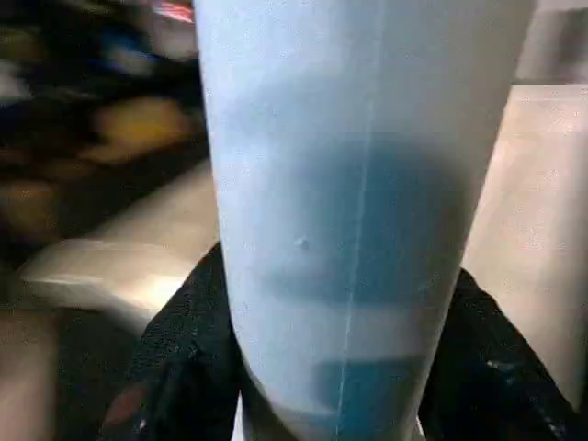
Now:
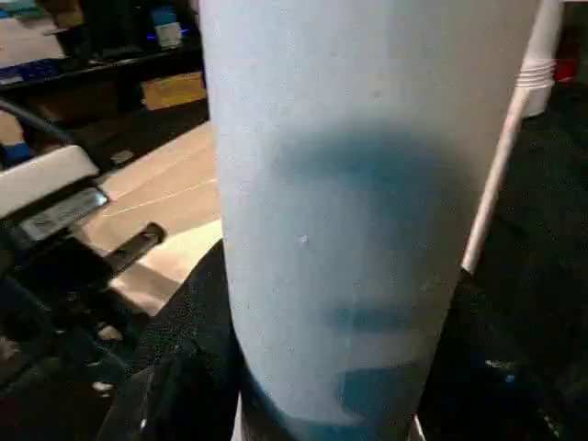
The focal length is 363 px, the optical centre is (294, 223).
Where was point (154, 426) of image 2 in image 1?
on the gripper
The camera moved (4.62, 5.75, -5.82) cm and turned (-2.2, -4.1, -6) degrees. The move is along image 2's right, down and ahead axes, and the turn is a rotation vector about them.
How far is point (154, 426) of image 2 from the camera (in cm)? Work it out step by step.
Match in image 1: it moves with the camera, so can't triangulate
Estimated depth: about 5.5 cm
